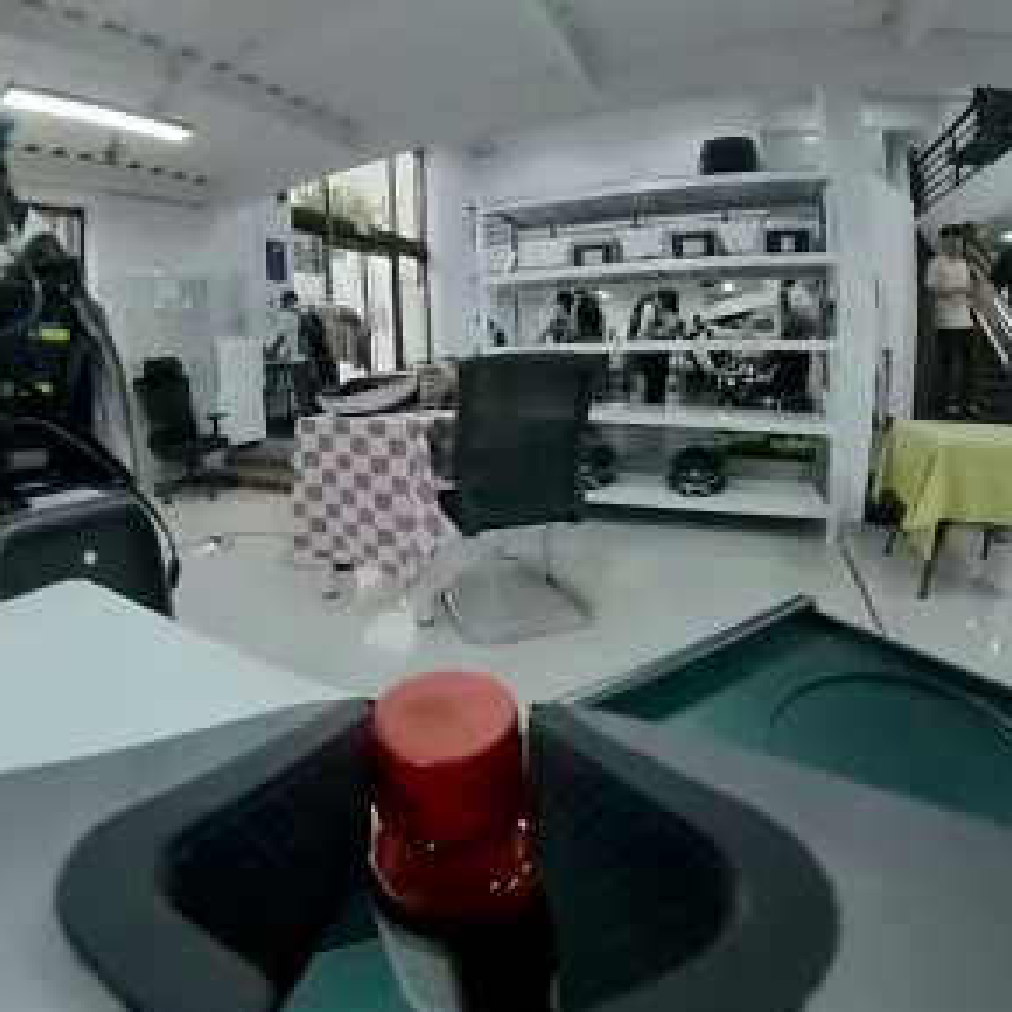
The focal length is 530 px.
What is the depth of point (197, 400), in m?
4.64
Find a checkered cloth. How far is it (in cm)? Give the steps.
Position in the image: (365, 498)
Opposite edges: (371, 418), (371, 569)
Span in pixels = 569 - 418 = 151 px
True span ≈ 59.1 cm
Distance = focal length × true span / span in pixels = 530 × 59.1 / 151 = 207.4 cm
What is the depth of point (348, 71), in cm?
295.4
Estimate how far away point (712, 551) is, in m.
2.44
